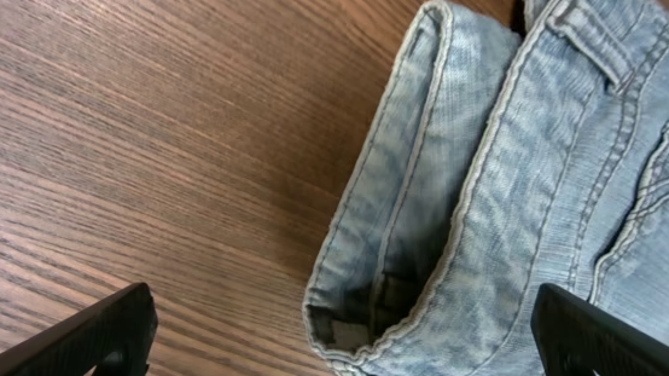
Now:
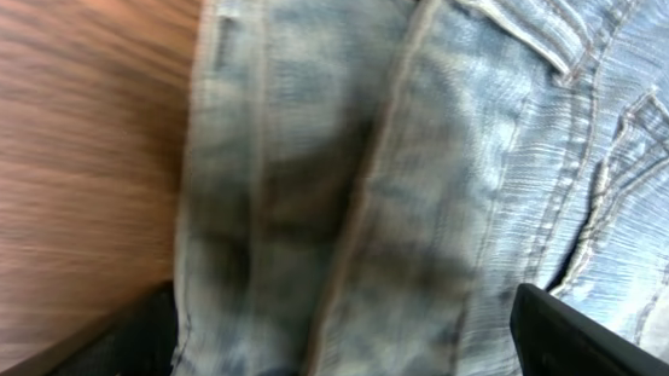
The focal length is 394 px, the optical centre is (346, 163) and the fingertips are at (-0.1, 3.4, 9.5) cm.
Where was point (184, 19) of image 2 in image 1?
[393, 30]
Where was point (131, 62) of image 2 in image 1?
[364, 48]
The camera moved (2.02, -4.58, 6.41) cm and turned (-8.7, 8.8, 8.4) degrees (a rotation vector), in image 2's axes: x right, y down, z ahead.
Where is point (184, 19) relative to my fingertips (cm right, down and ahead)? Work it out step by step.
Match in image 1: (393, 30)
Lens distortion: small
Corrected for the turn = (393, 30) rotated by (8.7, -8.8, -8.4) degrees = (308, -42)
Shift in x = 308 - 184 = 124 px
Pixels from centre = 308 - 346 = -38 px
Depth = (focal length · move right - pixels from centre · move ahead) / shift = (394 · 2.02 - (-38) · 6.41) / 124 = (795.88 - (-243.58)) / 124 = 1039.46 / 124 = 8.4 cm
Right of the camera = (x - centre x) · depth / focal length = (184 - 346) · 8.4 / 394 = -3.5 cm
Down from the camera = (y - centre y) · depth / focal length = (19 - 163) · 8.4 / 394 = -3.1 cm
Offset = (right, down, depth) - fingertips = (-3.5, -3.1, 8.4) - (-0.1, 3.4, 9.5) = (-3.4, -6.5, -1.1) cm
Would the fingertips close on that exact spot? no
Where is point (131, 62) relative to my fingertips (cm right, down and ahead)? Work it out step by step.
Match in image 1: (364, 48)
Lens distortion: small
Corrected for the turn = (364, 48) rotated by (8.7, -8.8, -8.4) degrees = (280, -19)
Shift in x = 280 - 131 = 149 px
Pixels from centre = 280 - 346 = -66 px
Depth = (focal length · move right - pixels from centre · move ahead) / shift = (394 · 2.02 - (-66) · 6.41) / 149 = (795.88 - (-423.06)) / 149 = 1218.94 / 149 = 8.2 cm
Right of the camera = (x - centre x) · depth / focal length = (131 - 346) · 8.2 / 394 = -4.5 cm
Down from the camera = (y - centre y) · depth / focal length = (62 - 163) · 8.2 / 394 = -2.1 cm
Offset = (right, down, depth) - fingertips = (-4.5, -2.1, 8.2) - (-0.1, 3.4, 9.5) = (-4.4, -5.5, -1.3) cm
Would the fingertips close on that exact spot? no
